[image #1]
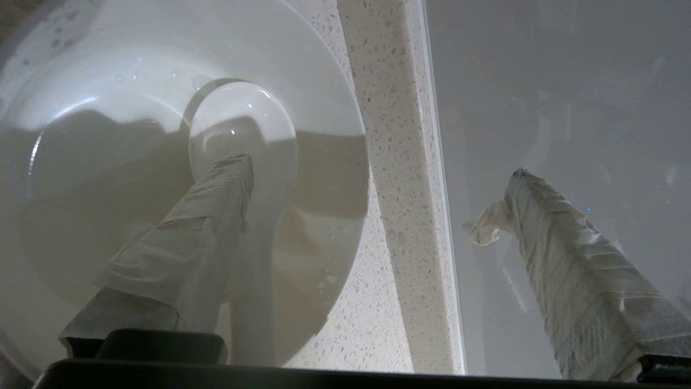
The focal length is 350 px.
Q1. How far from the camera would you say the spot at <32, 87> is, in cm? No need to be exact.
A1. I'd say 10 cm.

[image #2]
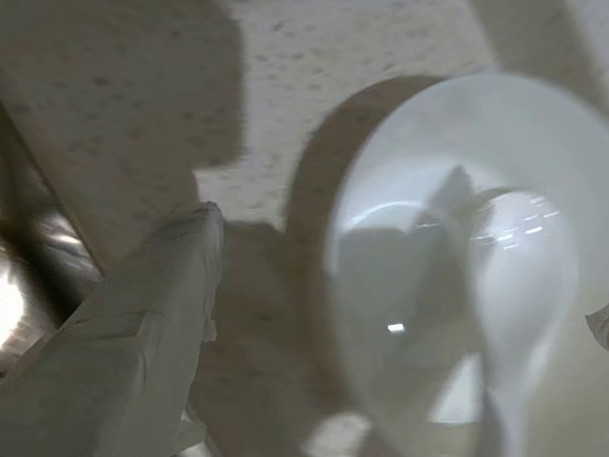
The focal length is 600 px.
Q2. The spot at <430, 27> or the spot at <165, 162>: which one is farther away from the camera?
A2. The spot at <430, 27>, I'd say.

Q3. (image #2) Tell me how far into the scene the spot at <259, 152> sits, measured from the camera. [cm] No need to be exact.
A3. Close to 20 cm.

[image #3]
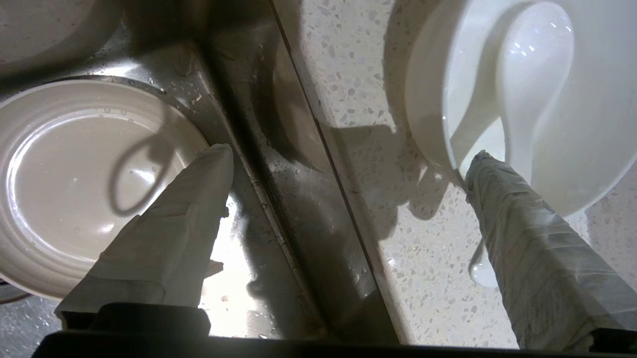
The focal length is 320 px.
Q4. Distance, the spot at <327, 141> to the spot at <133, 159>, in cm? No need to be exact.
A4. ~24 cm

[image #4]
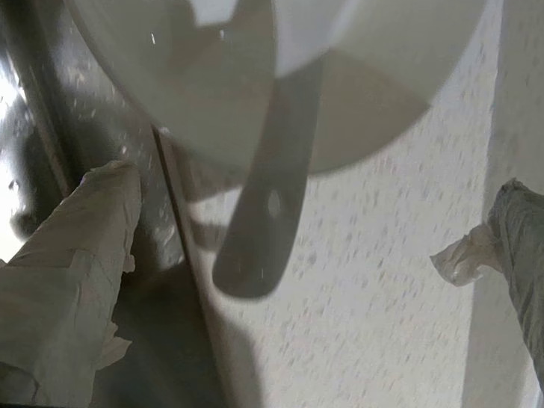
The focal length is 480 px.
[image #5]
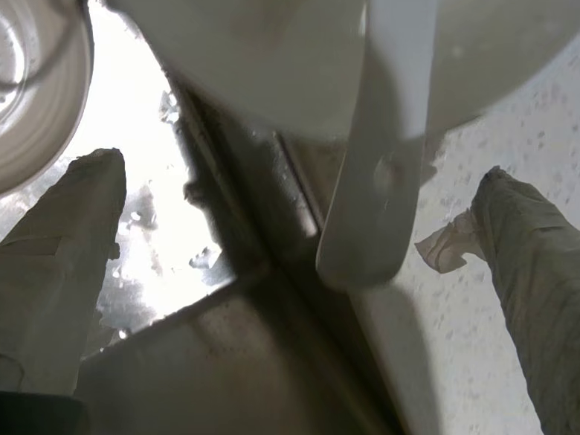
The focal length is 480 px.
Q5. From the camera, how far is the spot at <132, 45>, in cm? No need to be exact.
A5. Looks like 32 cm.

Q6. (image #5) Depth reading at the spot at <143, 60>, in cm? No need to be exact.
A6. 32 cm, roughly.

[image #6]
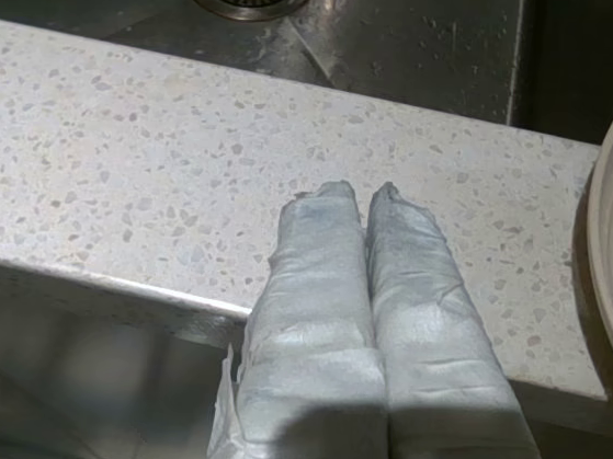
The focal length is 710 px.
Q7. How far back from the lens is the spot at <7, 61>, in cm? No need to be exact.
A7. Roughly 27 cm from the viewpoint.

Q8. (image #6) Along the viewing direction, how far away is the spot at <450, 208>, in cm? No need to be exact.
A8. 25 cm, roughly.

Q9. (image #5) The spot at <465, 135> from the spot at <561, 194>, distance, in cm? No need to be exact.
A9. About 5 cm apart.

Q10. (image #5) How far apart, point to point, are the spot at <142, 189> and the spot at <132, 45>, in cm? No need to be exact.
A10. Close to 10 cm.

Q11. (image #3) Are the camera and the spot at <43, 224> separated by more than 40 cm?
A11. Nope.

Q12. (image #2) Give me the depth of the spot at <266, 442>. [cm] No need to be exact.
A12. I'd say 18 cm.

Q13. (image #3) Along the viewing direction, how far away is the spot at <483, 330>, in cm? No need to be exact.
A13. Depth: 21 cm.

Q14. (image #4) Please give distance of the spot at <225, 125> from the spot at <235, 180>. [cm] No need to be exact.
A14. Close to 2 cm.

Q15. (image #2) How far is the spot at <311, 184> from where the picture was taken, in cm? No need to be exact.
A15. I'd estimate 20 cm.

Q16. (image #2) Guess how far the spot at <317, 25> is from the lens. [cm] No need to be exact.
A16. I'd estimate 21 cm.

